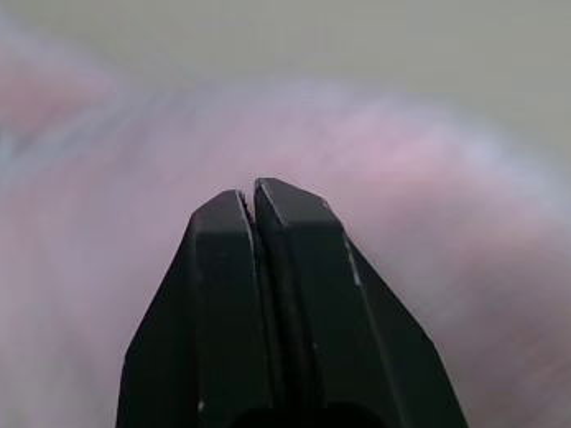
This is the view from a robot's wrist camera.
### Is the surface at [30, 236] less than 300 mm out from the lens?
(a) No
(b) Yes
(b) Yes

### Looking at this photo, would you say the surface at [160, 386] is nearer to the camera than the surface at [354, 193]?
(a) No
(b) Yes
(b) Yes

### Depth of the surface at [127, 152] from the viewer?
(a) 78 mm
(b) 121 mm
(b) 121 mm

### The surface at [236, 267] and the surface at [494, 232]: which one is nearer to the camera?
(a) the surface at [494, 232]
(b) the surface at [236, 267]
(b) the surface at [236, 267]

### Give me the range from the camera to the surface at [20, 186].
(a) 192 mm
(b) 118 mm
(b) 118 mm

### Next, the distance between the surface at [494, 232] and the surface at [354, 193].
22 mm

